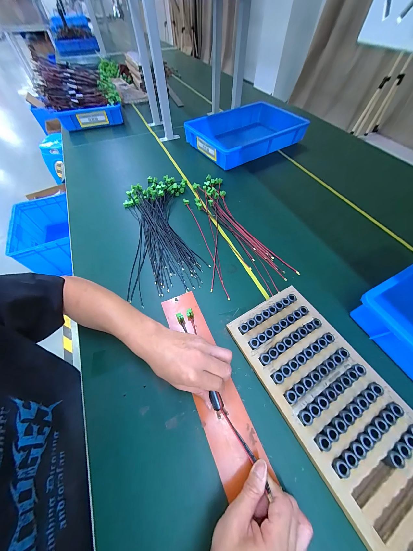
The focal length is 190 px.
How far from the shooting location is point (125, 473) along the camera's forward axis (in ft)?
0.90

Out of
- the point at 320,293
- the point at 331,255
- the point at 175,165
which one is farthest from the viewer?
the point at 175,165

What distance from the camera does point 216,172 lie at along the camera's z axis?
73.4 cm

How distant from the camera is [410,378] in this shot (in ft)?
1.08

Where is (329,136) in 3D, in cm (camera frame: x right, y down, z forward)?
(53.9, -60.9, 81.2)

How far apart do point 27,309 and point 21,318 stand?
0.043 feet

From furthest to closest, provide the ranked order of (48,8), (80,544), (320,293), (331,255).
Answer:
(48,8) > (331,255) > (320,293) > (80,544)

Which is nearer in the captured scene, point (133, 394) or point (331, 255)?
point (133, 394)

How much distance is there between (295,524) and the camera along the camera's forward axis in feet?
0.70

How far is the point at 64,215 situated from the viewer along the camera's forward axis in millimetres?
1026

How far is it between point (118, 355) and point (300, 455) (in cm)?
33.8

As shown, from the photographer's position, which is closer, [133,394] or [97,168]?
[133,394]

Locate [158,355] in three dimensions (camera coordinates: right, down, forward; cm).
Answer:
(-7.3, 12.2, 28.2)

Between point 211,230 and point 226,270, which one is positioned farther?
point 211,230

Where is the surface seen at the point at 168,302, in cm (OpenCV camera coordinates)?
(-8.2, 5.9, 40.1)

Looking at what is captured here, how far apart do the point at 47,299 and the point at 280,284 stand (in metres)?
0.45

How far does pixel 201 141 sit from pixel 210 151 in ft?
0.16

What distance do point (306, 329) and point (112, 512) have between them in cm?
40.0

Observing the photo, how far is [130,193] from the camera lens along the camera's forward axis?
1.923 ft

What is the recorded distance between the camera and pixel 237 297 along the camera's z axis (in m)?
0.42

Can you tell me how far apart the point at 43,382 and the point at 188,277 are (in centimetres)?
30.8

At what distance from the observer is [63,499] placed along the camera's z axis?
0.808ft

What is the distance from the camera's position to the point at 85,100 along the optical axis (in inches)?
30.60
